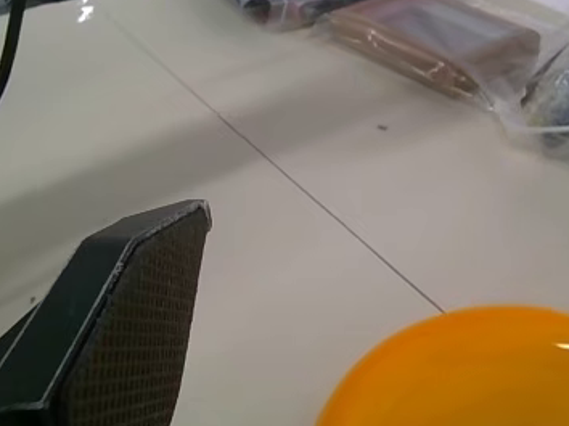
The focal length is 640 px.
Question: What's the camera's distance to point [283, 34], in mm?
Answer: 673

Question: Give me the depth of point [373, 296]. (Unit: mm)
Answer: 393

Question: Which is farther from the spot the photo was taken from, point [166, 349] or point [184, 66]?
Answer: point [184, 66]

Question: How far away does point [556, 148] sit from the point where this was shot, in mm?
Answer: 468

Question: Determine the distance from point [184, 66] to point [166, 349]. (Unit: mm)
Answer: 582

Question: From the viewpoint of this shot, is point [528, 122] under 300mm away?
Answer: no

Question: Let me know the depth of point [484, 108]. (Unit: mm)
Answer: 541

